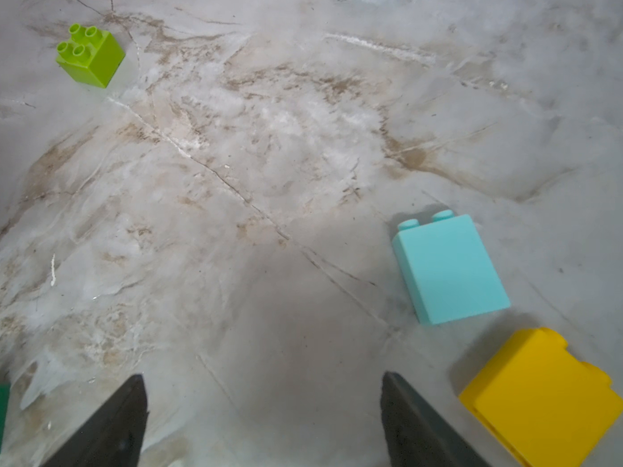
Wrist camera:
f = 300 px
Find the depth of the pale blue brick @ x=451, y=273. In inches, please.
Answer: 5.5 in
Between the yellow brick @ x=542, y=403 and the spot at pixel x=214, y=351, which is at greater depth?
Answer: the spot at pixel x=214, y=351
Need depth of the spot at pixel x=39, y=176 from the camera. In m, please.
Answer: 0.178 m
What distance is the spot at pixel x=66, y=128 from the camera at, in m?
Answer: 0.188 m
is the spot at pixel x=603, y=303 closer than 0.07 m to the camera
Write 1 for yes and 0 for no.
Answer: 0
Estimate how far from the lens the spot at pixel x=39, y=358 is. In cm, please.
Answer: 14.6 cm
